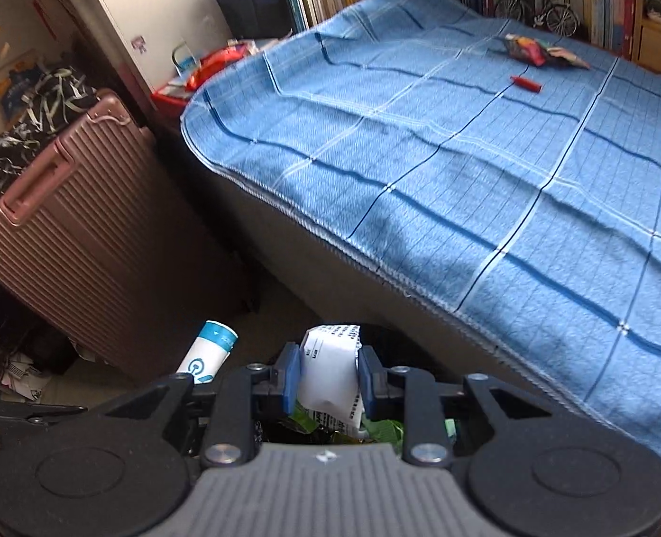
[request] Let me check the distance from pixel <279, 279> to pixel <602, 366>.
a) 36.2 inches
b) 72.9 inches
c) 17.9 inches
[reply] a
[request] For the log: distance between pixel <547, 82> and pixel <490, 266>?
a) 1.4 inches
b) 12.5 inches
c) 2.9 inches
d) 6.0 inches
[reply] b
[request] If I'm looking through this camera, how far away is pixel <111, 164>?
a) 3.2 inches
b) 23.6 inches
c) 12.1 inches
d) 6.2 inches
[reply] b
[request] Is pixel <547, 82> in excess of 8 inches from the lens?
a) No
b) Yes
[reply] b
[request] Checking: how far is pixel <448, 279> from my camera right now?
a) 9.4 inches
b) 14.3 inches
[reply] a
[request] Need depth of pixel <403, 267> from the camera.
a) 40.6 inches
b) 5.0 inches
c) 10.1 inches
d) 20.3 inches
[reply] c
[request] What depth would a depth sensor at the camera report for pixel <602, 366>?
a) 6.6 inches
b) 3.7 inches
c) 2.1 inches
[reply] a
